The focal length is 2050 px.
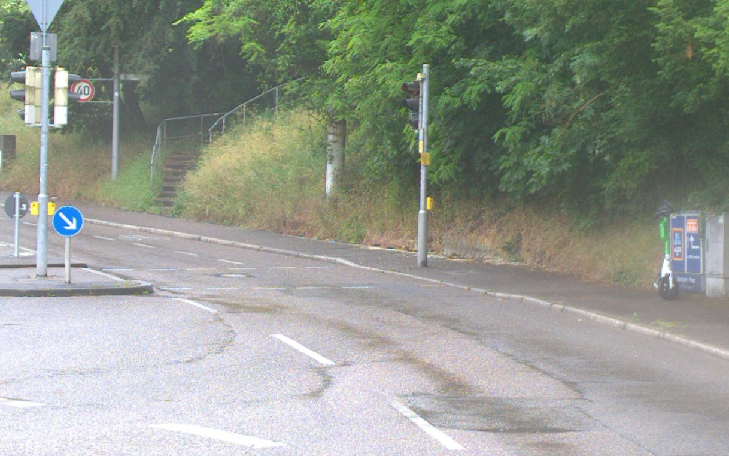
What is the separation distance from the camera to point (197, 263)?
34882 millimetres

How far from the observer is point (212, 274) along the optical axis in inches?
1258

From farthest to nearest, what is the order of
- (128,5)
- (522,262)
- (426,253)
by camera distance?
(128,5) > (426,253) > (522,262)

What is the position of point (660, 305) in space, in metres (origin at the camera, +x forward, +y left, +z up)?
(25.56, -3.70, -0.96)

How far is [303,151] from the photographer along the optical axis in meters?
45.1

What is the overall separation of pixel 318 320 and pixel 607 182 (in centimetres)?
990

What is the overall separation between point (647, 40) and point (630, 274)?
5552mm

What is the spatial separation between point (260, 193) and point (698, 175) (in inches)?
601

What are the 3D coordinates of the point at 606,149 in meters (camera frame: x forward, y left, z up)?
(32.10, -3.79, 1.22)

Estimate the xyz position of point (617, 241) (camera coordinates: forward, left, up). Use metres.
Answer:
(31.99, -3.95, -0.20)

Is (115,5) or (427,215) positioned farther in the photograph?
(115,5)

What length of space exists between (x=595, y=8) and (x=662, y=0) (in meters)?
0.97

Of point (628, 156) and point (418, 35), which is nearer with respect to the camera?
point (628, 156)

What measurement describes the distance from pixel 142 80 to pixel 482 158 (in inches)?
809

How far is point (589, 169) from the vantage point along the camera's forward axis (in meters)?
32.9

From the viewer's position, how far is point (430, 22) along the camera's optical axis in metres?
36.3

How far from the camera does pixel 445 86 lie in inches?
1324

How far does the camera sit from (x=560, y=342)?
2129 centimetres

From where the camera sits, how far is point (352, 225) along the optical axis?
40.9 m

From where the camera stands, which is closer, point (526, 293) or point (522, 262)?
point (526, 293)

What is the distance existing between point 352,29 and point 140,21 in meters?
16.0

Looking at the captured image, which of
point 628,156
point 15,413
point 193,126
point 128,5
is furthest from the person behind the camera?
point 193,126

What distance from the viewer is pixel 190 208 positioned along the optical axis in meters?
47.3
